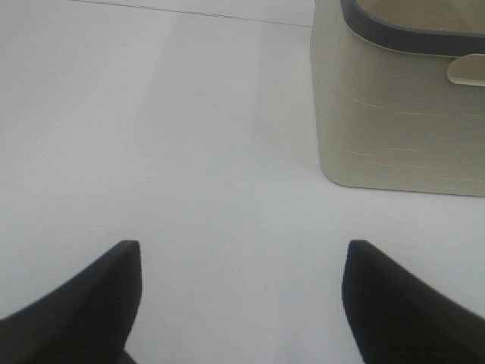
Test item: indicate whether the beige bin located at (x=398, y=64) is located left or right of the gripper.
Right.
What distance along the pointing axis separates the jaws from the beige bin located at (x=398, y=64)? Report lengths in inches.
7.8in.
